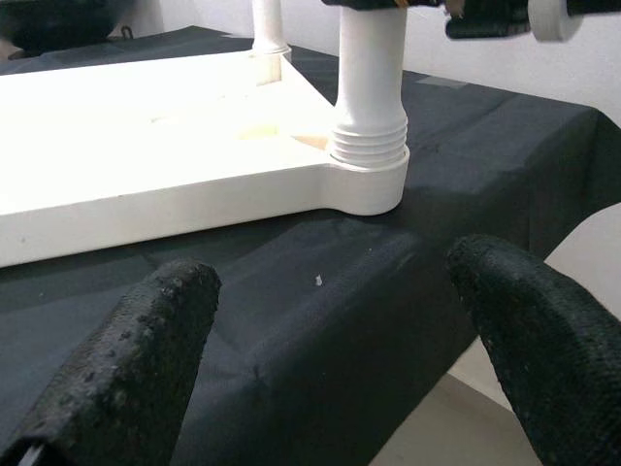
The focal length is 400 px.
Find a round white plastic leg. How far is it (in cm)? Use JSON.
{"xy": [550, 28], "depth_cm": 16.3}
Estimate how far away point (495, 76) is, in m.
0.528
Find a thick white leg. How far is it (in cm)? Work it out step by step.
Location: (370, 131)
Opposite edges: (338, 87), (399, 89)
Size in pixels = sqrt((399 - 338)^2 + (89 - 87)^2) = 61 px
Real size ≈ 3.8 cm
Distance from the camera = focal length * real size / size in pixels = 400 * 3.8 / 61 = 24.9 cm
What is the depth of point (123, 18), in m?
0.925
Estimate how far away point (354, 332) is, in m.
0.224
